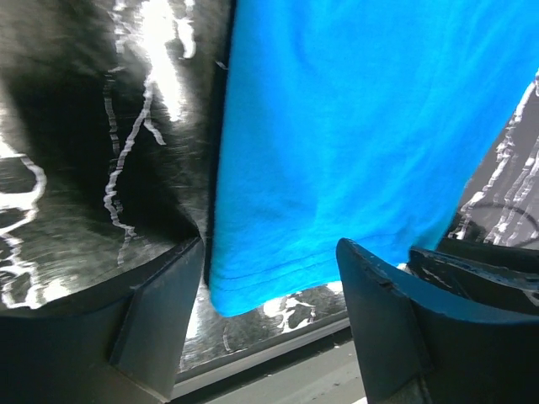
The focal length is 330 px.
### How big is the gap between the gripper tips and the blue cloth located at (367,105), in centimeters? A rough figure will do. Leave out the unit.
8

